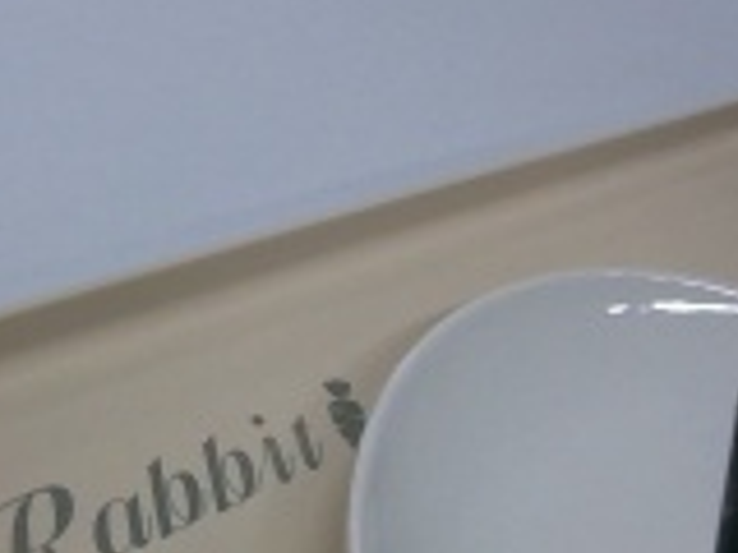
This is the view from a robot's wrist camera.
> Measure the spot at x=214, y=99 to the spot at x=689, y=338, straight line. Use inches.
6.1 inches
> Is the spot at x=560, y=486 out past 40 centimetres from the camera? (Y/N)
N
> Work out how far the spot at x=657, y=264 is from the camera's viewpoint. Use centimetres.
31.8 centimetres
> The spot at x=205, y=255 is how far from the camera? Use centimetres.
23.8 centimetres
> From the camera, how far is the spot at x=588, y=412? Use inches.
10.1 inches
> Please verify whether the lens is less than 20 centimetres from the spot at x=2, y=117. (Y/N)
N
